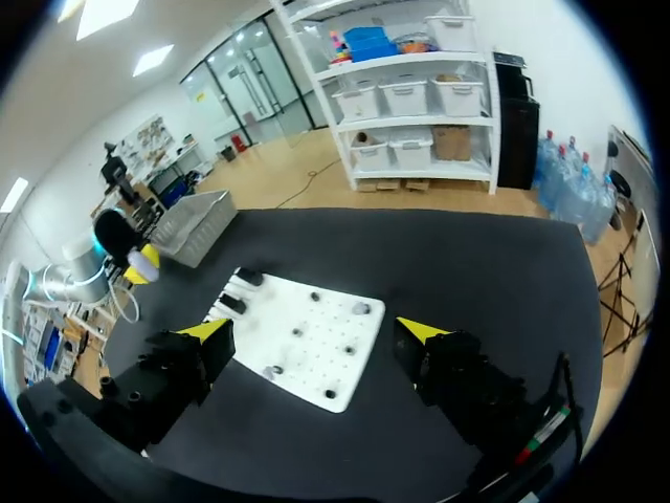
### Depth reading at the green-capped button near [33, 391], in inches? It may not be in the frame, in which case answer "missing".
missing

### Give a pixel on a grey basket, and its distance along the optical axis in inches. It may not be in the frame, in which case answer "missing".
[200, 222], 19.8 inches

### Which one is closer up, pixel [387, 388] or pixel [213, 186]?
pixel [387, 388]

